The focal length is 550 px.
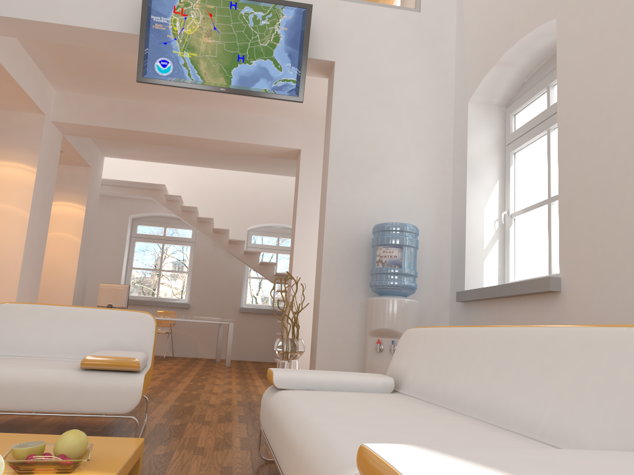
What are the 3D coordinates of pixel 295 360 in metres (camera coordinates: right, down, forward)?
(-0.18, 1.05, 4.67)

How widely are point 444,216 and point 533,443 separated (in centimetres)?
360

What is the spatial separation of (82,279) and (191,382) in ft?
13.2

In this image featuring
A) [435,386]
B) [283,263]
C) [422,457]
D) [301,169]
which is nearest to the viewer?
[422,457]

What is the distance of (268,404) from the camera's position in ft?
7.38

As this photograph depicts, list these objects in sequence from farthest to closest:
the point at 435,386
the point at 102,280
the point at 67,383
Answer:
the point at 102,280, the point at 67,383, the point at 435,386

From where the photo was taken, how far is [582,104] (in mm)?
3052

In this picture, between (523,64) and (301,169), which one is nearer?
(523,64)

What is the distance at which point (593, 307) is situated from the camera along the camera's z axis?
9.21 ft

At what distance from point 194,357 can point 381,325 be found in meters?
7.07

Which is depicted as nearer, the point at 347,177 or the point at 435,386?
the point at 435,386

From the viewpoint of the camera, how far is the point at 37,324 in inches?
121

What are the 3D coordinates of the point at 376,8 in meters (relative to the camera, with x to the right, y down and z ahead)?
(0.54, -2.10, 5.04)

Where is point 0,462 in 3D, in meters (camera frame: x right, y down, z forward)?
(-0.84, 0.60, 1.46)

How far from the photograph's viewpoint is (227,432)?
3.18m

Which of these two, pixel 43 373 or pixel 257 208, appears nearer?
pixel 43 373

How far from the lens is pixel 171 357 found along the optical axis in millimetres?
10154

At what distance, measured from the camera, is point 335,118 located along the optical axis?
15.7ft

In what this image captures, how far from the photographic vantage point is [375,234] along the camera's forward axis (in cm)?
438

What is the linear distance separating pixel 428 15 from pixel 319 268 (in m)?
2.57

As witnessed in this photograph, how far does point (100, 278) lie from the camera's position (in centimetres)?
1040

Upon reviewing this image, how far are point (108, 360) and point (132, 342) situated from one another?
591 mm

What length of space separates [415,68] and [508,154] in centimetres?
117
